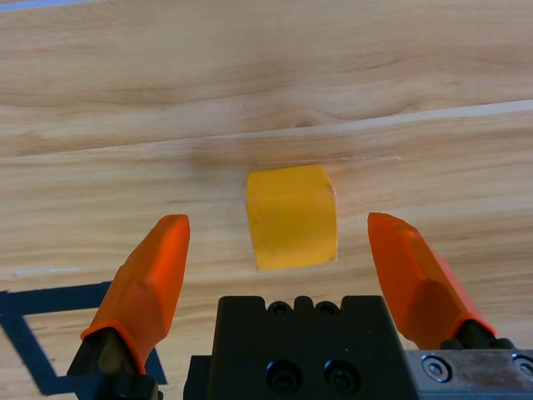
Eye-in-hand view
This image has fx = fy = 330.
Q: Tell me the width of the yellow cube @ (291, 216) in the real world. No need to be exact. Spell it out.
A: Four centimetres.
Q: Find the distance between the yellow cube @ (291, 216) and the camera. No need to be exact. Spell it out.
A: Fifteen centimetres.
